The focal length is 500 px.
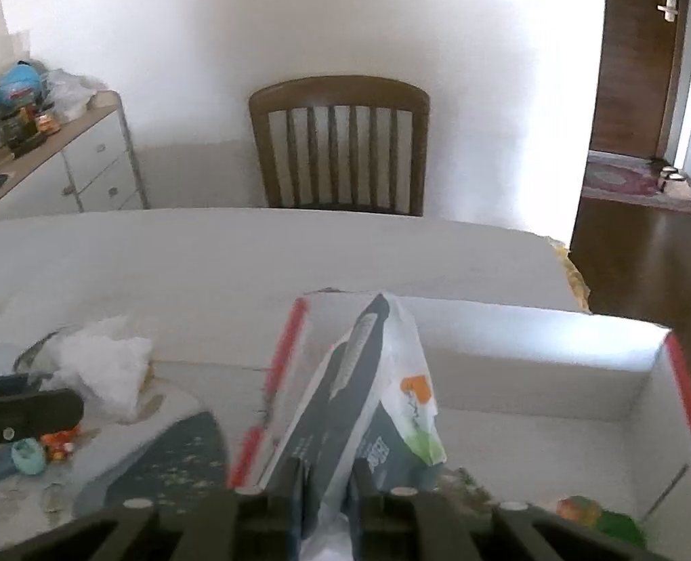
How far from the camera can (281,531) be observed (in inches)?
3.33

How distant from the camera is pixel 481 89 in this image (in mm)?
1183

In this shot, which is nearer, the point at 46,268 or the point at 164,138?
the point at 46,268

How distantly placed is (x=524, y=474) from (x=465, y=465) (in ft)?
0.16

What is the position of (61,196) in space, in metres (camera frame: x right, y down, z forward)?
(-0.667, -0.219, 1.055)

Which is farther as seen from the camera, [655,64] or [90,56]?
[655,64]

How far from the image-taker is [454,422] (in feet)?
1.28

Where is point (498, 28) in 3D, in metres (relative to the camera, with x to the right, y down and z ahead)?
(0.371, -0.622, 1.083)

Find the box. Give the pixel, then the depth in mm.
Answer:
[543,357], 353 mm

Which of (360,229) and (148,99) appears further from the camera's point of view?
(148,99)

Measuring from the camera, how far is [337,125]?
127.8cm

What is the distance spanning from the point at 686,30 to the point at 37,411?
3.20m

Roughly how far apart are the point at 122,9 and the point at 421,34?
0.78 m

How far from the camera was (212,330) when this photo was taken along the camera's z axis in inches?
19.72

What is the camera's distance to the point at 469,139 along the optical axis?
1269 millimetres

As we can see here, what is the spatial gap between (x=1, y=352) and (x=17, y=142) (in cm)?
83.4

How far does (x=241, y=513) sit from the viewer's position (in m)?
0.09

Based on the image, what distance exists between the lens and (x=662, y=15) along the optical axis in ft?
7.05
